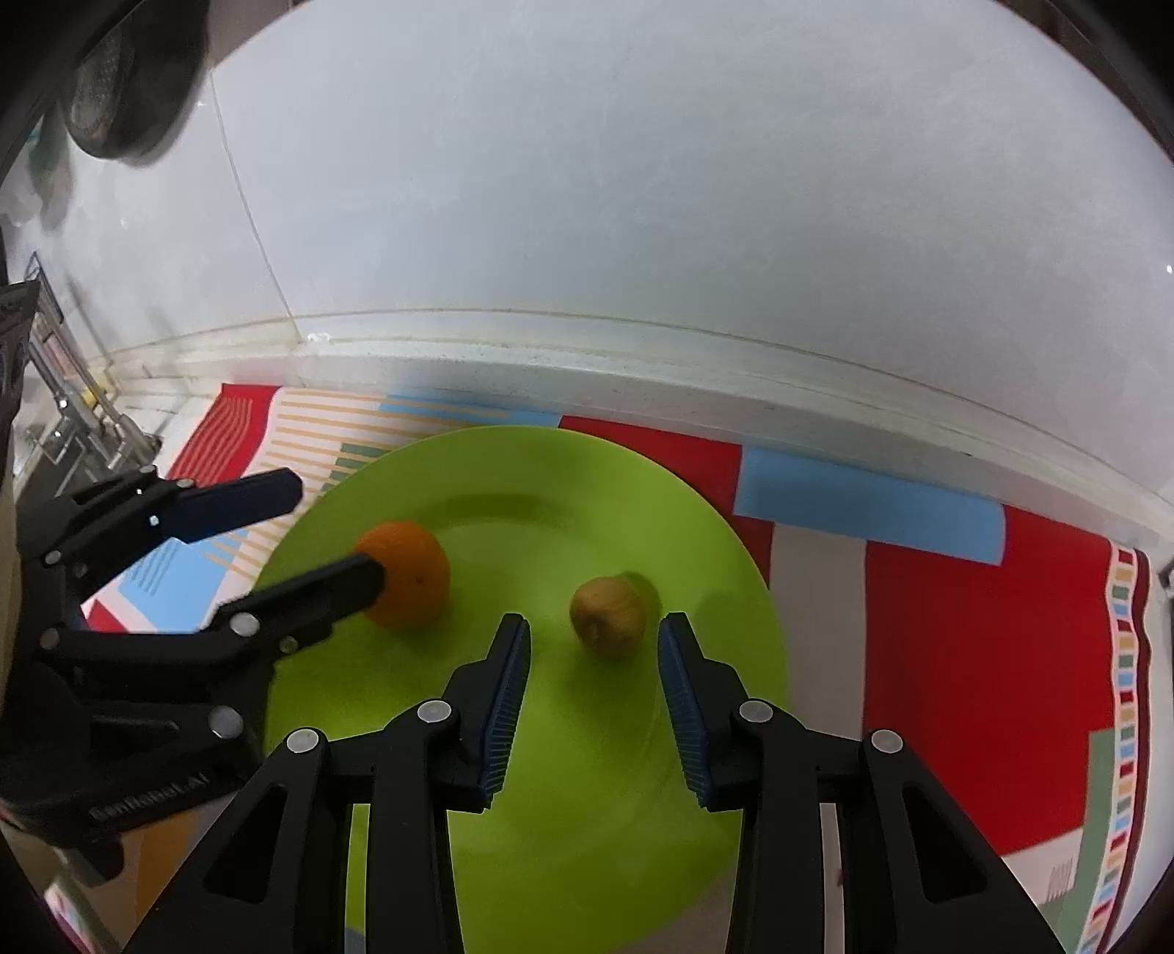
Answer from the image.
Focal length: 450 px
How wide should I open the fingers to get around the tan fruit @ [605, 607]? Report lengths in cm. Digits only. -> 2.5
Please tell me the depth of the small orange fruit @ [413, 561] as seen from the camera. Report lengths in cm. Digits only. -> 14.9
